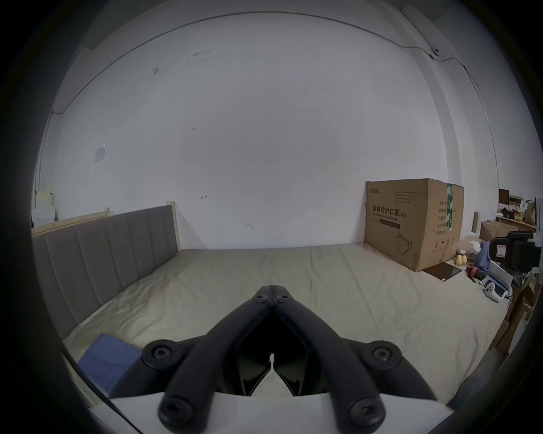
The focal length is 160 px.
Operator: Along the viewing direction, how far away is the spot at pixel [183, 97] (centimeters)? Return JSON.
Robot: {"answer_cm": 96.0}
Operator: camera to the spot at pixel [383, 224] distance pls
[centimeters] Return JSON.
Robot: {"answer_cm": 92.3}
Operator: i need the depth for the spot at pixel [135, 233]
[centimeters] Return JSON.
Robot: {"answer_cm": 64.1}
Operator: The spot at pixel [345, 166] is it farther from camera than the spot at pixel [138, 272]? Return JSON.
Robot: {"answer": true}
